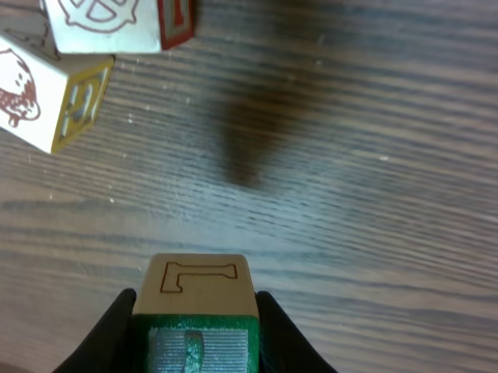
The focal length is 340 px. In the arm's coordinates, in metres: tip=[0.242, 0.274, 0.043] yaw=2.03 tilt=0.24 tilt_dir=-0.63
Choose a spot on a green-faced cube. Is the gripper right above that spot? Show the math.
Green-faced cube: at (194, 281)
Spot straight below the gripper: (233, 206)
Error right in the image: about -0.003 m
Error up in the image: about 0.010 m (measured parallel to the ground, though from here the point appears below the landing spot)
Image right, in the arm's axes = (cos(yaw), sin(yaw)) = (cos(2.03), sin(2.03)) = (-0.443, 0.896)
Image up, in the arm's axes = (-sin(yaw), cos(yaw)) = (-0.896, -0.443)
Move = error right * image right + error up * image up = -0.003 * (-0.443, 0.896) + 0.010 * (-0.896, -0.443) = (-0.008, -0.007) m
New position = tip + move = (0.242, 0.274) + (-0.008, -0.007) = (0.234, 0.267) m
Distance to move = sqrt((-0.008)^2 + (-0.007)^2) = 0.011 m
Lined up (within 0.02 m)? 0.011 < 0.02, so yes
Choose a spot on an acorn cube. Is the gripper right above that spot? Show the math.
Acorn cube: at (23, 88)
Spot straight below the gripper: (233, 206)
Error right in the image: about -0.060 m
Error up in the image: about 0.053 m
Image right, in the arm's axes = (cos(yaw), sin(yaw)) = (cos(2.03), sin(2.03)) = (-0.443, 0.896)
Image up, in the arm's axes = (-sin(yaw), cos(yaw)) = (-0.896, -0.443)
Move = error right * image right + error up * image up = -0.060 * (-0.443, 0.896) + 0.053 * (-0.896, -0.443) = (-0.021, -0.077) m
New position = tip + move = (0.242, 0.274) + (-0.021, -0.077) = (0.221, 0.197) m
Distance to move = sqrt((-0.021)^2 + (-0.077)^2) = 0.080 m
Lined up (within 0.02 m)? 0.080 >= 0.02, so no
